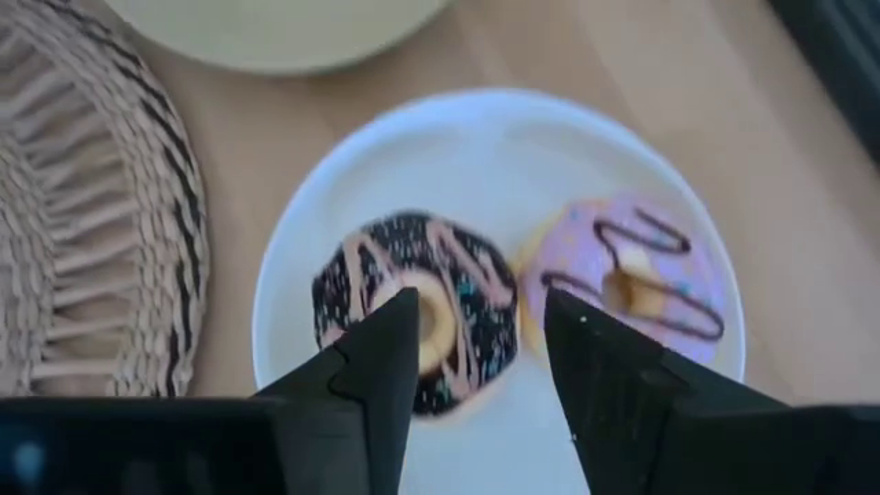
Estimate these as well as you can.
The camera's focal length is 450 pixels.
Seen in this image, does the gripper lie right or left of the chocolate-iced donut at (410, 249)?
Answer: Right
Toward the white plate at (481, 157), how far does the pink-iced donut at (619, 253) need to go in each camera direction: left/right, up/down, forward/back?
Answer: 5.1 centimeters to the left, 4.4 centimeters up and 3.2 centimeters forward
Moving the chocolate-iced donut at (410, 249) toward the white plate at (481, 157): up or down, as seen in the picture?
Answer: Up
